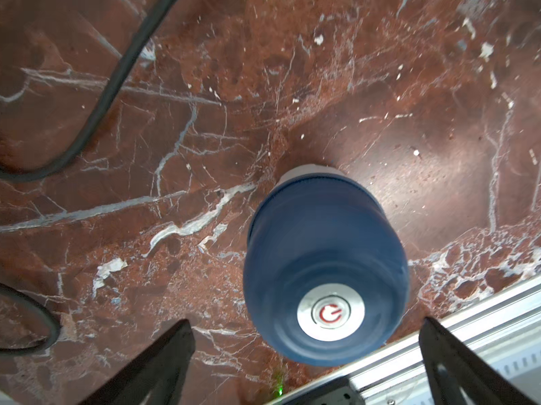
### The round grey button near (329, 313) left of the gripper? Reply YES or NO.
NO

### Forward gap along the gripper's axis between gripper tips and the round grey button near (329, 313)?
Roughly 0.005 m.

